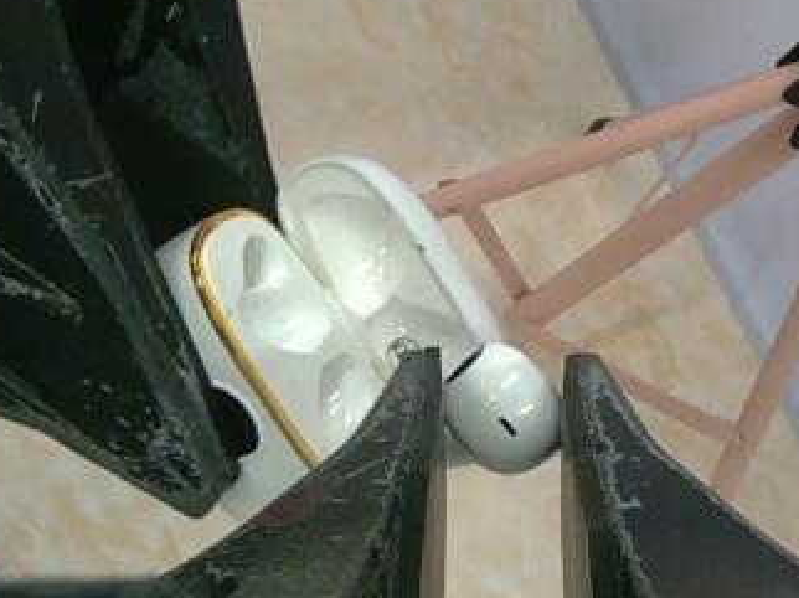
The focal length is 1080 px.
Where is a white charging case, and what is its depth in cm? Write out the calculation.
Location: (303, 294)
Edge pixels: (209, 378), (445, 236)
Size in pixels = √((445 - 209)² + (378 - 236)²) = 275 px
Real size ≈ 4.2 cm
Depth = focal length · real size / size in pixels = 1080 · 4.2 / 275 = 16.5 cm
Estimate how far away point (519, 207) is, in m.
0.661
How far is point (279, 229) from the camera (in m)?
0.166
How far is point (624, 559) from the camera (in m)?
0.080
